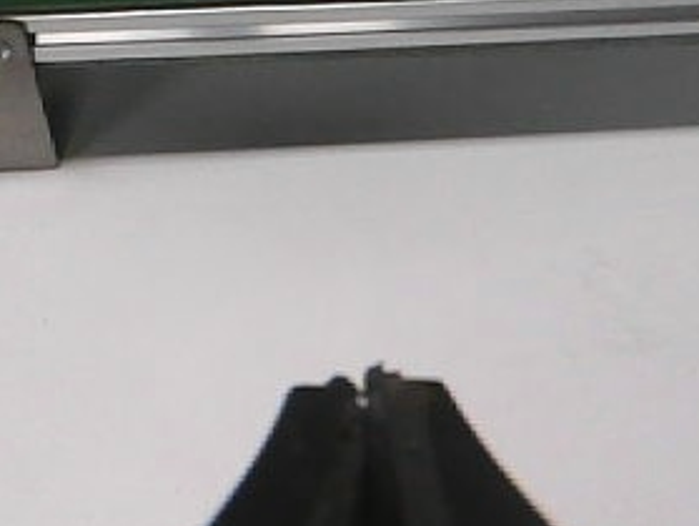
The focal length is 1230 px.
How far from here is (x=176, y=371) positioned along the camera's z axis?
36.0 cm

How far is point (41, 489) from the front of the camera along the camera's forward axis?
0.340 m

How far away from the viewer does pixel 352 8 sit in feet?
1.129

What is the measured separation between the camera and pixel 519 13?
0.350m

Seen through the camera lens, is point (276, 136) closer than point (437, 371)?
No

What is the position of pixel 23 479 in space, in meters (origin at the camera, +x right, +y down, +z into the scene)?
(-0.089, 0.059, 0.341)

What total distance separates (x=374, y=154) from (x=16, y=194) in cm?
11.5

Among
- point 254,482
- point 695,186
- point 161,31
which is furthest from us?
point 695,186

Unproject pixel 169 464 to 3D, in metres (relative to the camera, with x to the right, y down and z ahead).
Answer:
(-0.050, 0.056, 0.345)

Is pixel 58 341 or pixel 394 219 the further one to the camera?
pixel 394 219

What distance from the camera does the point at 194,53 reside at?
13.85 inches

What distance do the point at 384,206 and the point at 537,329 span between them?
6.2cm

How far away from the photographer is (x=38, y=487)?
0.341 m

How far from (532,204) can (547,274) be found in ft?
0.086

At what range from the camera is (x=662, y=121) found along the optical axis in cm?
41.3

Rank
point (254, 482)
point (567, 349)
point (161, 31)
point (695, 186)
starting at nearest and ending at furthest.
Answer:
point (254, 482) → point (161, 31) → point (567, 349) → point (695, 186)

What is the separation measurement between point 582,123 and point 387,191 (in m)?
0.073

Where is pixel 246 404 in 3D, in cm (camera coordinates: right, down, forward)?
(-2.9, 4.0, 35.5)

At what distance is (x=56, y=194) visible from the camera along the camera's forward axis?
38.8 centimetres

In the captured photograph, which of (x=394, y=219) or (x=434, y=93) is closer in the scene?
(x=394, y=219)

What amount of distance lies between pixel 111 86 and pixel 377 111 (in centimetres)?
9.0

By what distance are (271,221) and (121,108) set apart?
0.067 meters

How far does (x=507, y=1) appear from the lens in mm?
348
